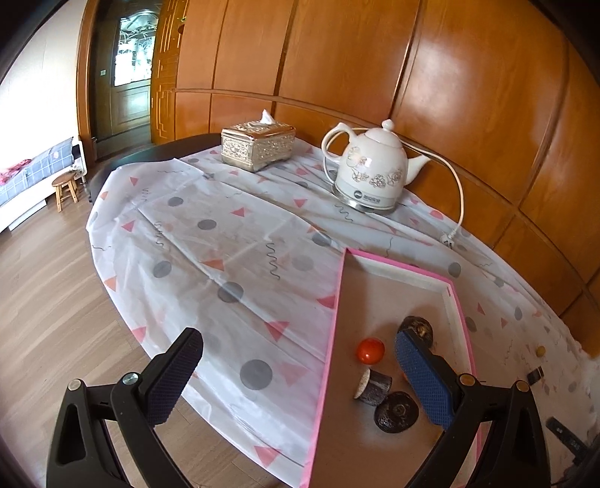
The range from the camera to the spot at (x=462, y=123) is 36 centimeters.
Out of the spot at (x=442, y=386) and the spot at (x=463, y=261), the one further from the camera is the spot at (x=463, y=261).
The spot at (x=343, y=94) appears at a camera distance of 49 centimeters.
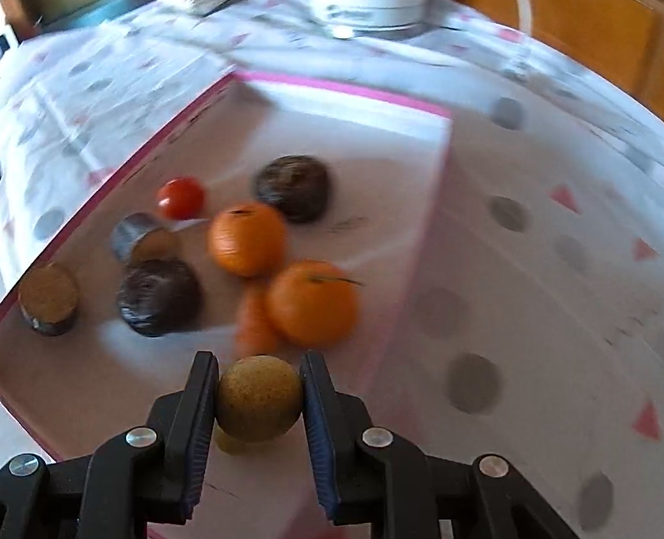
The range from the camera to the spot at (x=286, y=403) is 10 centimeters.
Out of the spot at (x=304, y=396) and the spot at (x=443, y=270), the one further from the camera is the spot at (x=443, y=270).
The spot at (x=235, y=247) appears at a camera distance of 18 centimeters.
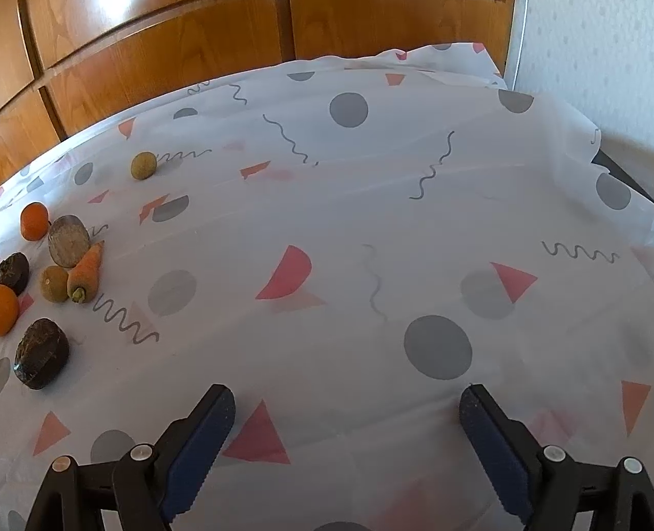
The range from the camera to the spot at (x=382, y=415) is 11 centimeters.
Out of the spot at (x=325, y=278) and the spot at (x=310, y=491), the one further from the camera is the spot at (x=325, y=278).
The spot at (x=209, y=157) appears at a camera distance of 26 centimeters.
